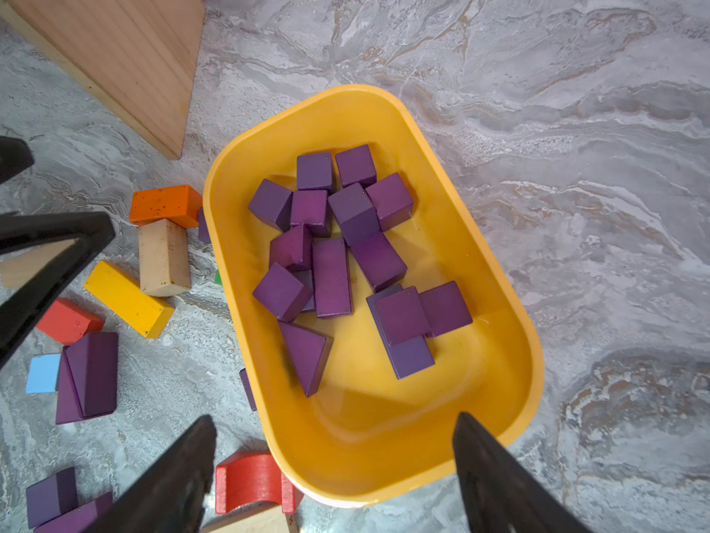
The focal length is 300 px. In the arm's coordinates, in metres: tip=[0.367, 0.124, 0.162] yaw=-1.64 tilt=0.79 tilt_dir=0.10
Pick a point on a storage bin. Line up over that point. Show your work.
Storage bin: at (386, 414)
Spot straight below the gripper: (362, 394)
Error right in the image: about 0.018 m
Error up in the image: about -0.013 m
Image right, in the arm's axes = (cos(yaw), sin(yaw)) = (cos(-1.64), sin(-1.64)) = (-0.069, -0.998)
Image up, in the arm's axes = (-sin(yaw), cos(yaw)) = (0.998, -0.069)
Move = error right * image right + error up * image up = 0.018 * (-0.069, -0.998) + (-0.013) * (0.998, -0.069) = (-0.014, -0.017) m
Target = tip + move = (0.367, 0.124) + (-0.014, -0.017) = (0.353, 0.107) m
Length of the move = sqrt((-0.014)^2 + (-0.017)^2) = 0.022 m
Lined up already (within 0.02 m)? 0.022 >= 0.02, so no
